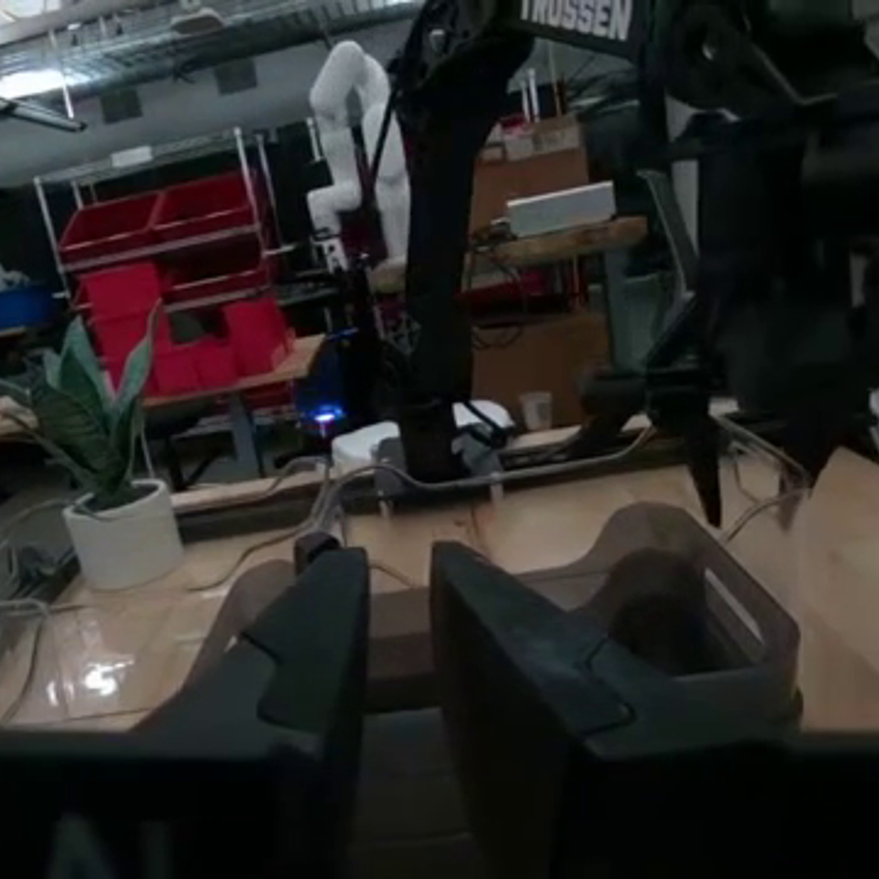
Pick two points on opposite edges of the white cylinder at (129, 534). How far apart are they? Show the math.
Actual size ≈ 9.4 cm
Edge pixels: (77, 551), (175, 520)
Apparent size = √((175 − 77)² + (551 − 520)²) = 103 px
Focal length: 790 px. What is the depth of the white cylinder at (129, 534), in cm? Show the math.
Distance = focal length × actual size ÷ apparent size = 790 × 9.4 ÷ 103 = 72.1 cm
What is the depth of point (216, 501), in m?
0.866
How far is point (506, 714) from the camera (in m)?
0.077
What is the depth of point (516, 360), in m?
2.436
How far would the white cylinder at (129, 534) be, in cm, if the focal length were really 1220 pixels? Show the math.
Distance = focal length × actual size ÷ apparent size = 1220 × 9.4 ÷ 103 = 111.3 cm
